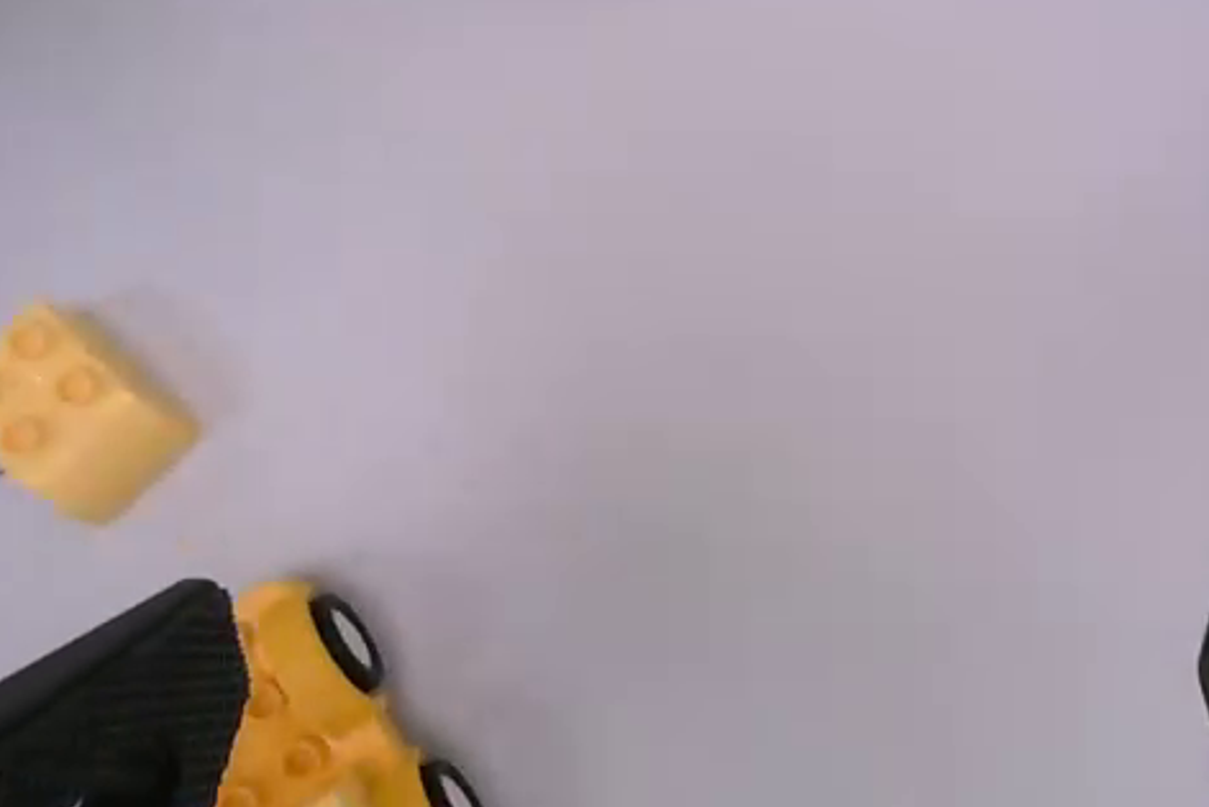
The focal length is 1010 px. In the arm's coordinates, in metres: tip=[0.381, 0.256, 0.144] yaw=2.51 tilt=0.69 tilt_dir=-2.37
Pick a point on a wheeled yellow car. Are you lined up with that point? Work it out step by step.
Wheeled yellow car: at (300, 733)
Spot straight below the gripper: (628, 542)
Gap right in the image: about -0.074 m
Gap up in the image: about -0.041 m
Image right, in the arm's axes = (cos(yaw), sin(yaw)) = (cos(2.51), sin(2.51)) = (-0.807, 0.590)
Image up, in the arm's axes = (-sin(yaw), cos(yaw)) = (-0.590, -0.807)
Move = gap right * image right + gap up * image up = -0.074 * (-0.807, 0.590) + (-0.041) * (-0.590, -0.807) = (0.084, -0.011) m
New position = tip + move = (0.381, 0.256) + (0.084, -0.011) = (0.465, 0.245) m
Distance to move = sqrt(0.084^2 + (-0.011)^2) = 0.085 m
Lined up (within 0.02 m)? 0.085 >= 0.02, so no
